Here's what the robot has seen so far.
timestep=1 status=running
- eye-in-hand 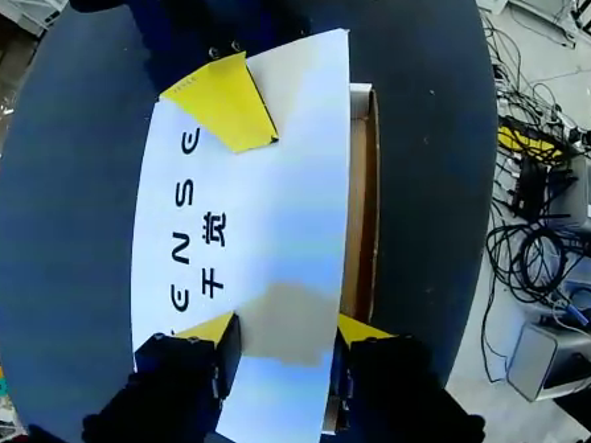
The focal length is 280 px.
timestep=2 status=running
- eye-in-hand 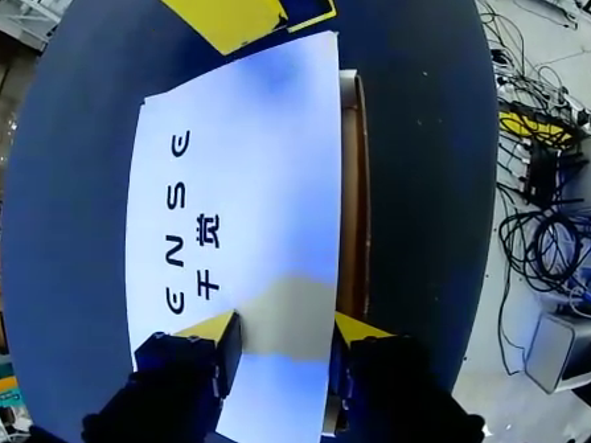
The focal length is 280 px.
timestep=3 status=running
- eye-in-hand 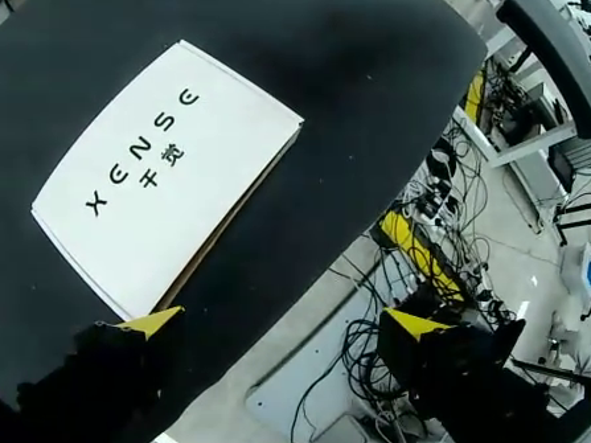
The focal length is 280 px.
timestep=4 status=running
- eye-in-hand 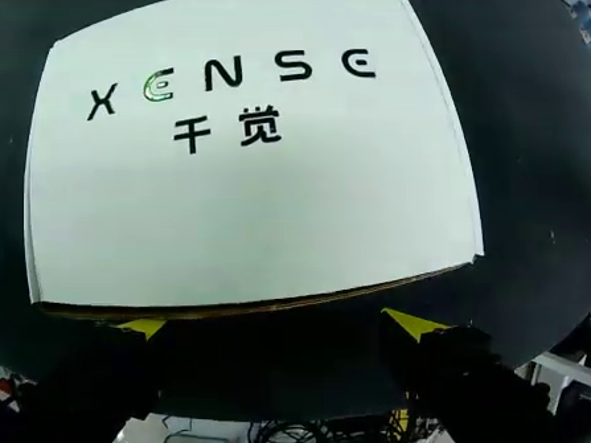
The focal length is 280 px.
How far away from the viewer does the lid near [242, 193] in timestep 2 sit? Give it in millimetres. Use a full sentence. The range from the camera to the lid near [242, 193] in timestep 2 is 106 mm.
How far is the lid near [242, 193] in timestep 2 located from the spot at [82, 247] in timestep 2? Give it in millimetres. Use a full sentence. The straight-line distance between the lid near [242, 193] in timestep 2 and the spot at [82, 247] in timestep 2 is 220 mm.
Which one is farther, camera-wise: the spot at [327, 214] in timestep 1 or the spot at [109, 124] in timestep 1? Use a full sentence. For the spot at [327, 214] in timestep 1 versus the spot at [109, 124] in timestep 1, the deeper object is the spot at [109, 124] in timestep 1.
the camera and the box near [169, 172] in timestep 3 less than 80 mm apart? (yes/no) no
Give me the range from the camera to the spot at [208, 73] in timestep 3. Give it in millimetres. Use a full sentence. The camera sees the spot at [208, 73] in timestep 3 at a depth of 193 mm.
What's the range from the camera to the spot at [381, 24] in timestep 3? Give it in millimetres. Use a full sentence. The spot at [381, 24] in timestep 3 lies at roughly 290 mm from the camera.
